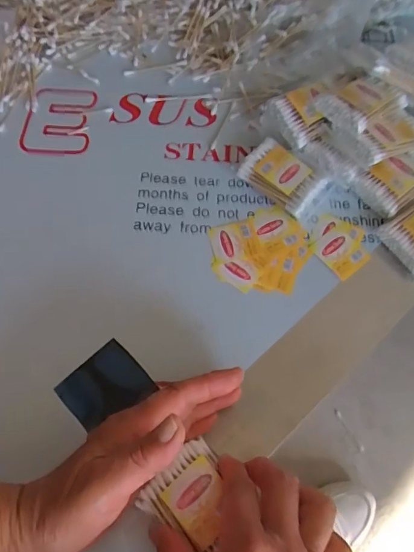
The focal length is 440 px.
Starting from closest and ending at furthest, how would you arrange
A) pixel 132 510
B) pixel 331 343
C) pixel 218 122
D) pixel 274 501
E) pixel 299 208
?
pixel 274 501 → pixel 132 510 → pixel 331 343 → pixel 299 208 → pixel 218 122

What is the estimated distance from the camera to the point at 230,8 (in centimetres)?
49.7

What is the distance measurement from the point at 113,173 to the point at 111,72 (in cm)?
13.4

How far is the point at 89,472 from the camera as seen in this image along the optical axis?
0.762 ft

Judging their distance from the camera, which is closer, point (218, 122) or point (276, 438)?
point (276, 438)

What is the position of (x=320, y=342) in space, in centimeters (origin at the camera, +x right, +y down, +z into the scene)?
(9.2, 5.4, 35.3)

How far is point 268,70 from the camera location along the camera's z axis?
1.562 feet

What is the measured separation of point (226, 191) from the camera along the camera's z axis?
421 mm

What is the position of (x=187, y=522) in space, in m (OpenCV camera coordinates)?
(-0.012, 0.159, 0.282)

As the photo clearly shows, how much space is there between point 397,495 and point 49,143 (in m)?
0.741

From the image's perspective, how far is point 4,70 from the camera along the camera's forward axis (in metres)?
0.478

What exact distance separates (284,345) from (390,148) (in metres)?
0.210

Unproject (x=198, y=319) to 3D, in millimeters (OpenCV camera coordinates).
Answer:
(-7, 37, 365)

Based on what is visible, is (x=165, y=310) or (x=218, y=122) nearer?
(x=165, y=310)

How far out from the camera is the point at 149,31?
51.1 centimetres

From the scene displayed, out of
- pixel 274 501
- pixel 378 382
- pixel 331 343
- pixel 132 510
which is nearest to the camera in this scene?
pixel 274 501

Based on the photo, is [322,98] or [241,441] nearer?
[241,441]

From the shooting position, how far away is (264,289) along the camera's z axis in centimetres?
37.7

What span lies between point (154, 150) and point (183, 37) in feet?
0.562

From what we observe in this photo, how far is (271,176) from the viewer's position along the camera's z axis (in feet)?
1.352

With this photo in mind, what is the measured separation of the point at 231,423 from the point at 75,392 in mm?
121

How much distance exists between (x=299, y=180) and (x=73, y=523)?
1.055 feet

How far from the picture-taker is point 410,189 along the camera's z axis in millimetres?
413
